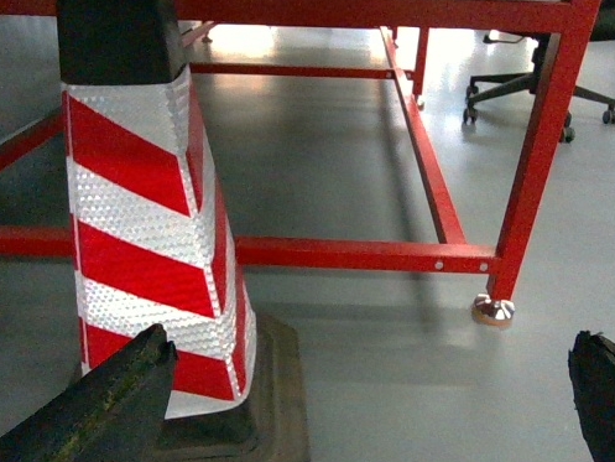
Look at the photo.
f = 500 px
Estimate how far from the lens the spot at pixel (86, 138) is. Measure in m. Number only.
0.498
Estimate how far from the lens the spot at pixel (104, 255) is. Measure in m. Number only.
0.546
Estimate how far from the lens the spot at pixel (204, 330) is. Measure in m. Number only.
0.571
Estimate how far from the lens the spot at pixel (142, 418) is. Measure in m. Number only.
0.086
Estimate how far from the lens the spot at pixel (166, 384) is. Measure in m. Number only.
0.095
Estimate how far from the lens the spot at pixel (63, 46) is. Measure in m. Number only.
0.465
